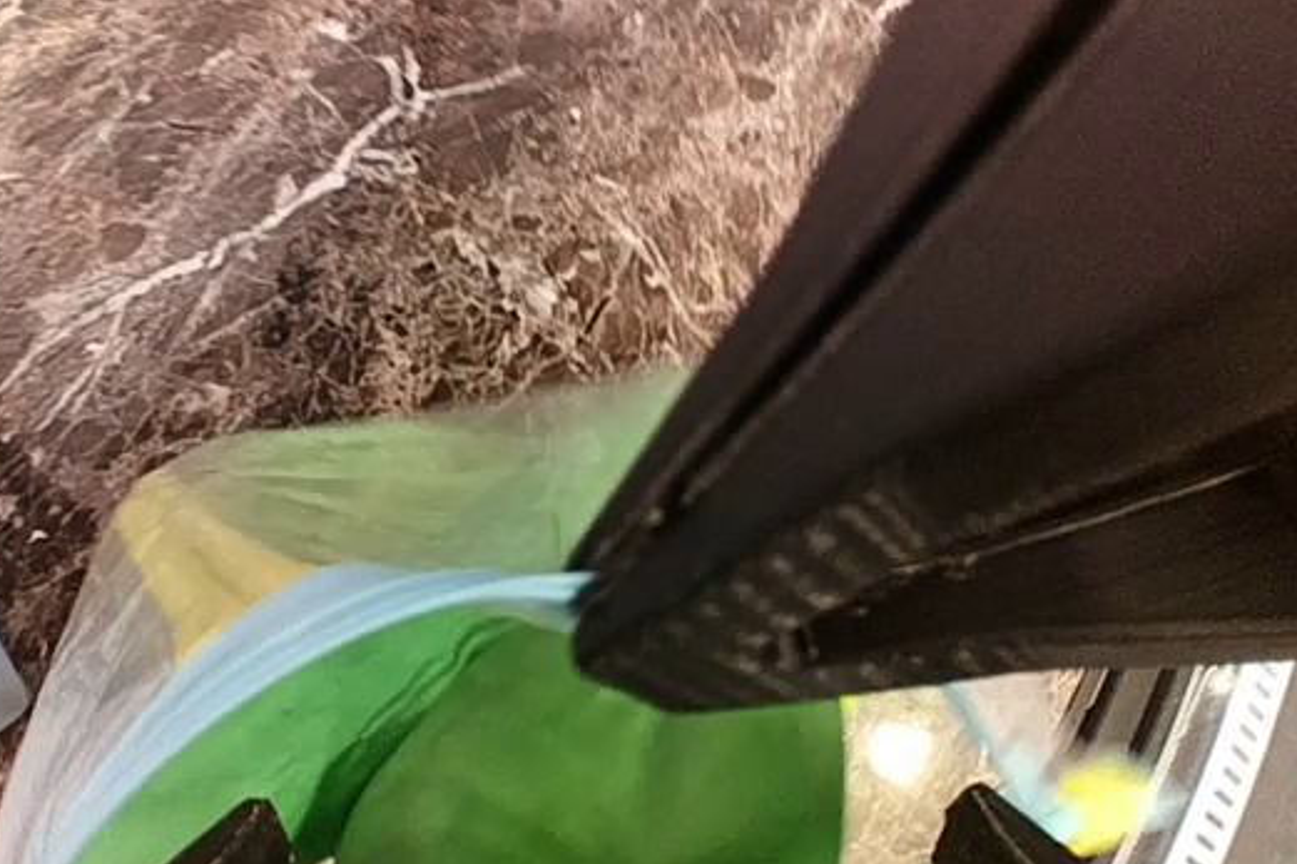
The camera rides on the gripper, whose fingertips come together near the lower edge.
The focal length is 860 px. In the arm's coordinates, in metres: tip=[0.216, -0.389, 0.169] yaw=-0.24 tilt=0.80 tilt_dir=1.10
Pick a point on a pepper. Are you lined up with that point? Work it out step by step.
Pepper: at (596, 815)
Spot straight below the gripper: (619, 849)
Gap right in the image ≈ -0.003 m
Gap up in the image ≈ 0.003 m
Image right, in the arm's axes = (cos(yaw), sin(yaw)) = (cos(-0.24), sin(-0.24)) = (0.971, -0.238)
Image up, in the arm's axes = (-sin(yaw), cos(yaw)) = (0.238, 0.971)
Move = gap right * image right + gap up * image up = -0.003 * (0.971, -0.238) + 0.003 * (0.238, 0.971) = (-0.002, 0.004) m
Goal = tip + move = (0.216, -0.389) + (-0.002, 0.004) = (0.214, -0.385) m
Length of the move = sqrt((-0.002)^2 + 0.004^2) = 0.004 m
Lined up (within 0.02 m)? 0.004 < 0.02, so yes
